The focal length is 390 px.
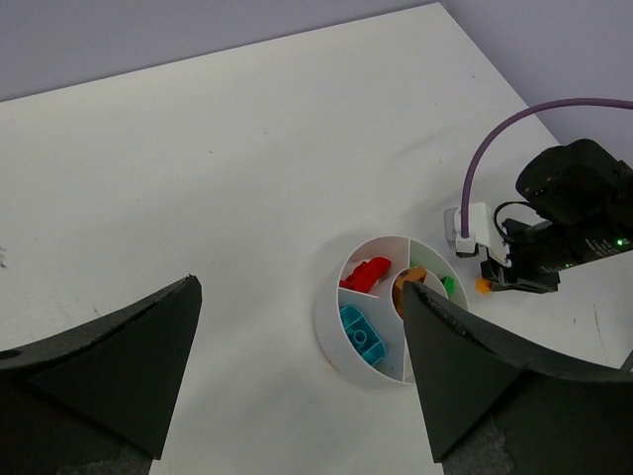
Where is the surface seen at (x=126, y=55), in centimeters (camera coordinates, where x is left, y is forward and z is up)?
(23.3, 47.2, 22.7)

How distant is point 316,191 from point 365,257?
0.426 feet

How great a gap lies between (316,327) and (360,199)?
7.41 inches

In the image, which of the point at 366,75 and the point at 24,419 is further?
the point at 366,75

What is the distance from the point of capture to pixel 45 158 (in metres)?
0.417

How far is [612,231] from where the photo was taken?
34.7cm

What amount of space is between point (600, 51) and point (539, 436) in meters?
0.831

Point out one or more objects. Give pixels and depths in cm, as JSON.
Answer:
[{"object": "brown-orange brick", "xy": [416, 273], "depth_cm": 35.7}, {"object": "green brick", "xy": [447, 285], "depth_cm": 41.1}, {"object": "teal brick", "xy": [361, 332], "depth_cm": 38.5}, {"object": "red brick", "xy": [368, 273], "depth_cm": 41.7}]

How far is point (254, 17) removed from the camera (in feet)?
1.775

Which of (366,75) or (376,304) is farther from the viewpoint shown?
(366,75)

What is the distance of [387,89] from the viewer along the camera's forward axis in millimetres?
634

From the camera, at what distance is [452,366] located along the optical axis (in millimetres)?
97

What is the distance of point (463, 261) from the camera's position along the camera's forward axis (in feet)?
1.784

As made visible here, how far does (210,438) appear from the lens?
36.4 cm

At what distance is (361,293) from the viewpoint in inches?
14.54

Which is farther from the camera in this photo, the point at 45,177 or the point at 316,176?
the point at 316,176

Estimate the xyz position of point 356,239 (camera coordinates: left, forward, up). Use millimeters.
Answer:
(-54, 502, 0)

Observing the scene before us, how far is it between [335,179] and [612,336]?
483 mm
